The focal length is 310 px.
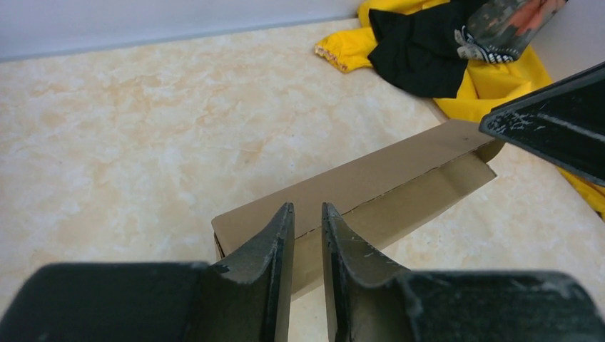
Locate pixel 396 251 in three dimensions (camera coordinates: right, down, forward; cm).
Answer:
(12.5, 11.3, 43.2)

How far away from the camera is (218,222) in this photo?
207 mm

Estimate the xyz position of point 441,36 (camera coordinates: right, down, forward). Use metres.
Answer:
(0.270, -0.270, 0.613)

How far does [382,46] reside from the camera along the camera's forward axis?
0.604m

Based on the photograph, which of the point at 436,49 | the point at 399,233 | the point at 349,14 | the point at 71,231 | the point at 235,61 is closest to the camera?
the point at 399,233

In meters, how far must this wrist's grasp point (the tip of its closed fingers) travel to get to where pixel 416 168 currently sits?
0.126

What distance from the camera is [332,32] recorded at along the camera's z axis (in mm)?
638

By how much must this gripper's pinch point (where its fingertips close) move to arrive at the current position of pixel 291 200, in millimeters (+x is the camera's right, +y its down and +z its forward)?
(-11, 1, 70)

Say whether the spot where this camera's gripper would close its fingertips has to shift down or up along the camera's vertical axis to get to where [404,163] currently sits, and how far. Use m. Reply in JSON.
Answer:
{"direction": "up", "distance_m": 0.026}

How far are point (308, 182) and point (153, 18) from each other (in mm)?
448

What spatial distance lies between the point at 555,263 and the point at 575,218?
11.8 centimetres

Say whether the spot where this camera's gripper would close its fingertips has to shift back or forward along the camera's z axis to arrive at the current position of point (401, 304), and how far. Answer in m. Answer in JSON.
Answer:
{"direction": "back", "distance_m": 0.115}

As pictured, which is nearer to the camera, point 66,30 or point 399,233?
point 399,233

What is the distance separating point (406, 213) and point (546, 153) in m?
0.100

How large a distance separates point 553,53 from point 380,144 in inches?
17.05

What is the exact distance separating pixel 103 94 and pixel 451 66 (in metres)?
0.614

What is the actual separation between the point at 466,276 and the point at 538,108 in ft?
0.677

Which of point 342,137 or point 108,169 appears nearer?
point 108,169

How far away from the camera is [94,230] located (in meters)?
0.355

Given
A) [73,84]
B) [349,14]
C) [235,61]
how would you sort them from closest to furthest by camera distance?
[73,84]
[235,61]
[349,14]

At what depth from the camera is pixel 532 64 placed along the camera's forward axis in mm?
628

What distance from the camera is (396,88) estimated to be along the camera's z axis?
0.599m

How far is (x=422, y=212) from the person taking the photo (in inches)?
9.78

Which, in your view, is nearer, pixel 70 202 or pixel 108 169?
pixel 70 202

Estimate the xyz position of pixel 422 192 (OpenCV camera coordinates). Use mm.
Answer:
(96, 18, 256)

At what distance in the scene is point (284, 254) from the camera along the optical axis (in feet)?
0.303

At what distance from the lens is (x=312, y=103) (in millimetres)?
529
